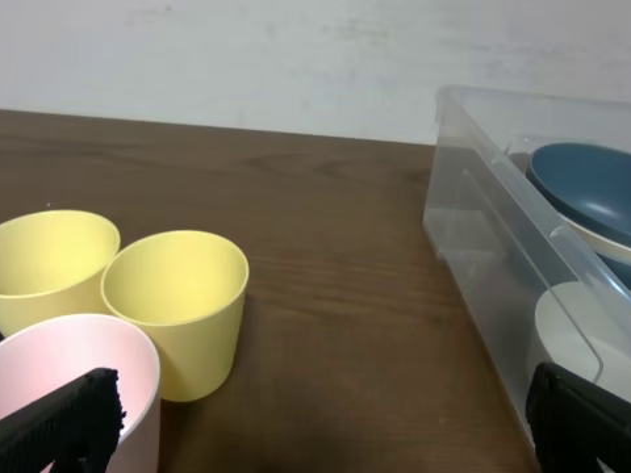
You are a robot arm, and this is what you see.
If a hand at the photo's centre reaches for the yellow cup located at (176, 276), does it go right or left? Return JSON.
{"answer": "left"}

To push the dark blue bowl located at (626, 196) off the farther of the photo's left and right edges, which side of it do I poke, left or right? Return JSON.
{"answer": "right"}

